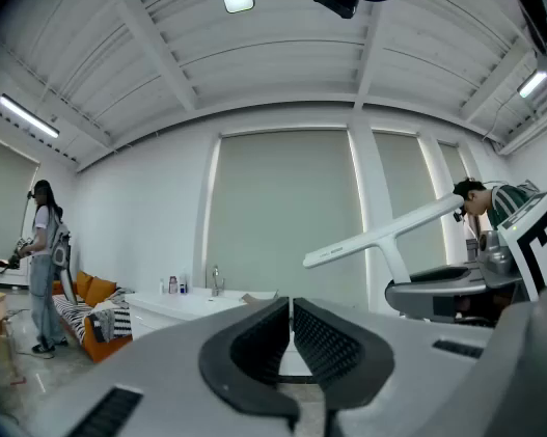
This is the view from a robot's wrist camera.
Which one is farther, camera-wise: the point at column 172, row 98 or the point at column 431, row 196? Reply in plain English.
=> Given the point at column 172, row 98 and the point at column 431, row 196, the farther one from the lens is the point at column 172, row 98.
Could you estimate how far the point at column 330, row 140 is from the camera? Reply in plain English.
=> The estimated depth of the point at column 330, row 140 from the camera is 5.5 feet.
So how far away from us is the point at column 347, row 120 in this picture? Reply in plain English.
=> The distance from the camera to the point at column 347, row 120 is 5.3 feet.
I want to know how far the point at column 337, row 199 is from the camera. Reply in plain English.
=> In camera coordinates, the point at column 337, row 199 has a depth of 4.9 feet.
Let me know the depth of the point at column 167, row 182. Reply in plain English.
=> Measured from the camera, the point at column 167, row 182 is 5.5 feet away.
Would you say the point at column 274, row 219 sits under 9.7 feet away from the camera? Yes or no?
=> yes
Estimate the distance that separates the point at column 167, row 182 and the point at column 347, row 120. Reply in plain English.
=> A string stretched from the point at column 167, row 182 to the point at column 347, row 120 would measure 7.4 feet.
